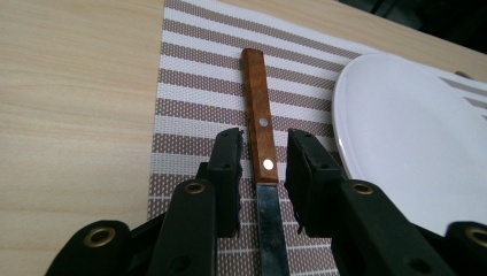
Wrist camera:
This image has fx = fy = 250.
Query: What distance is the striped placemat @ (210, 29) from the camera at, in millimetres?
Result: It's about 185 millimetres away.
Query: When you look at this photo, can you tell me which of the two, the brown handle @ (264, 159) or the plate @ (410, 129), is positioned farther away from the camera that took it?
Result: Probably the plate.
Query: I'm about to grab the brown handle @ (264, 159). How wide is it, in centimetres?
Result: I'd estimate 1.4 centimetres.
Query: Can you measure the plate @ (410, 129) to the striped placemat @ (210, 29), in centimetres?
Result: I'd say 18.4 centimetres.
